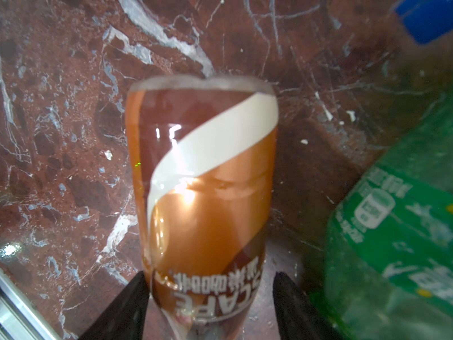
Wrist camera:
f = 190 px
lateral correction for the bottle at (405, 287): right by 6.3 cm
